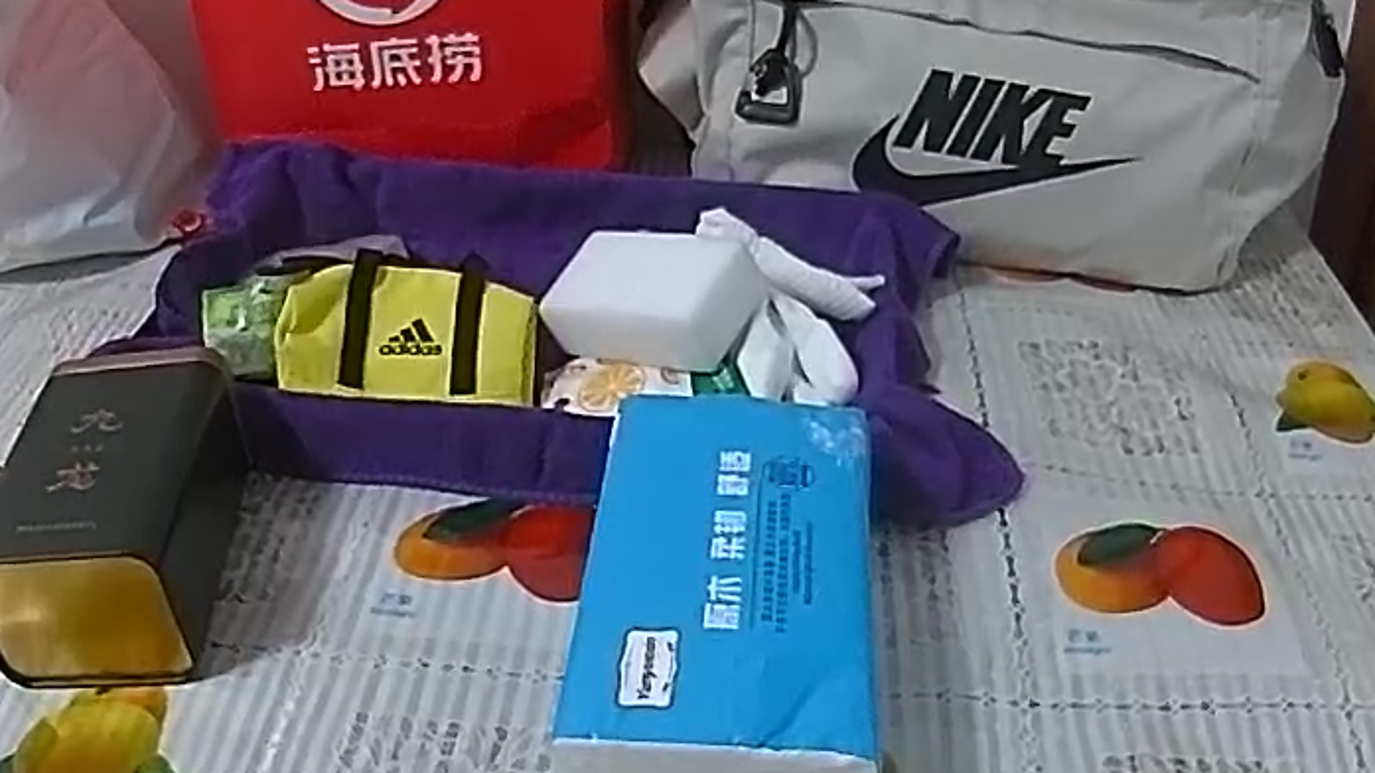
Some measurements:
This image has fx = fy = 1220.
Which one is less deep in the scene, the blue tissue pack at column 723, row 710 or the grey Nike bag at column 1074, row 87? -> Looks like the blue tissue pack.
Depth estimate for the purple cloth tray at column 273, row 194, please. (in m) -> The camera is 0.611 m from the purple cloth tray at column 273, row 194.
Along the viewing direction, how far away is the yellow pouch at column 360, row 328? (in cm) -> About 49.4 cm from the camera.
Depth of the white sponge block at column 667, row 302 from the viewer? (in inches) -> That's 18.8 in.
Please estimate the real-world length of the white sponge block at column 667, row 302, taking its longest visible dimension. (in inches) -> Maybe 3.4 in.
